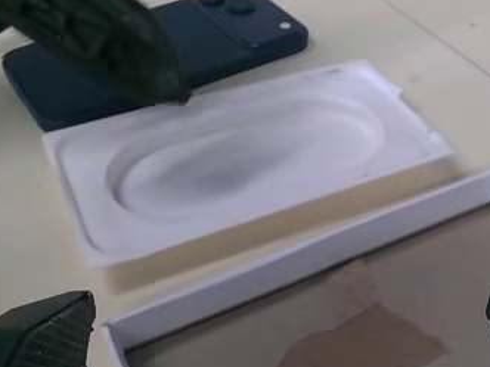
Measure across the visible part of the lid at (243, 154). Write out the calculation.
Real size ≈ 17.7 cm
Edges: (69, 202), (411, 109)
Size in the image = √((411 - 69)² + (202 - 109)²) = 354 px
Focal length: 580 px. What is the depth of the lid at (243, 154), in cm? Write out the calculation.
Depth = focal length × real size / size in the image = 580 × 17.7 / 354 = 29.0 cm
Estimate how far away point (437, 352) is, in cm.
20.8
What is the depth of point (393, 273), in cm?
23.3
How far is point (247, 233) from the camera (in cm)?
24.9
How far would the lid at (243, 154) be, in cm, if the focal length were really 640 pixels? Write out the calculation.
Depth = focal length × real size / size in the image = 640 × 17.7 / 354 = 32.0 cm
